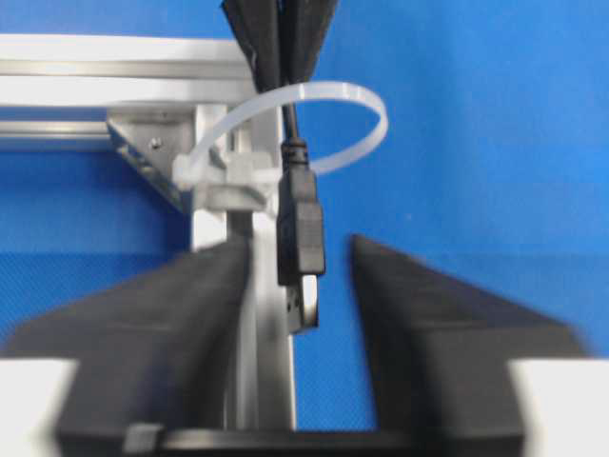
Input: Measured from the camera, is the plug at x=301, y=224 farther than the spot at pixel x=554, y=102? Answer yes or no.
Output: no
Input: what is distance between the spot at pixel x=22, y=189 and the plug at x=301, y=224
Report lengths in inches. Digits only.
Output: 4.6
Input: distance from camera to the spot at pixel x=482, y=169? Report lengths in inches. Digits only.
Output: 9.6
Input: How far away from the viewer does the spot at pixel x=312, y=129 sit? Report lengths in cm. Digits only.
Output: 24.5
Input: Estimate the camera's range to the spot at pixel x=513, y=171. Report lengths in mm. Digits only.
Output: 246
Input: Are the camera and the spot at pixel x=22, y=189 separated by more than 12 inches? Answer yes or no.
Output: no
